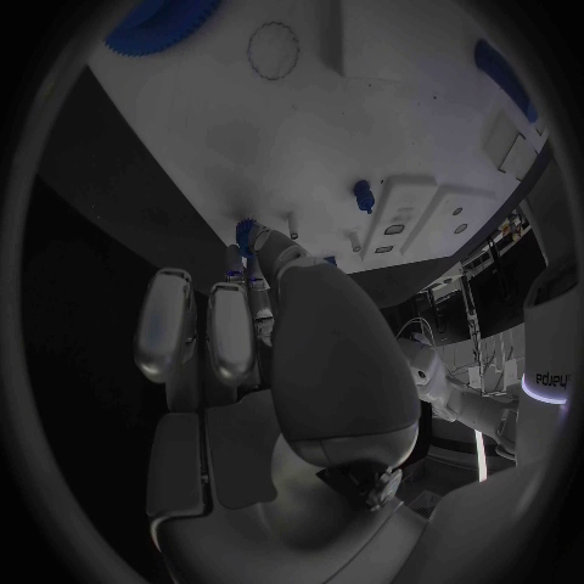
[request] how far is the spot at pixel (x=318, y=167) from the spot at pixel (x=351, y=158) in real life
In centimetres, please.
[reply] 2.4 cm
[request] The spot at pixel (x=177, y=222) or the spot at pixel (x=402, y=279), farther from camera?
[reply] the spot at pixel (x=402, y=279)
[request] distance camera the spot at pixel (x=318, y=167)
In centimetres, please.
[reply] 10.3 cm
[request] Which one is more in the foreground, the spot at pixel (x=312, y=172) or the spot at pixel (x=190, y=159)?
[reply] the spot at pixel (x=190, y=159)
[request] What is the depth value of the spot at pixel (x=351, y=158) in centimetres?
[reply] 9.6 cm
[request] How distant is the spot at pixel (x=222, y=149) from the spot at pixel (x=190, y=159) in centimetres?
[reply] 2.3 cm
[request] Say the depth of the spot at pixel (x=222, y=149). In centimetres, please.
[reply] 8.2 cm
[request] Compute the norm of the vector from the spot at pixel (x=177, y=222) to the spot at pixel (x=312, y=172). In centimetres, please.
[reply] 12.4 cm
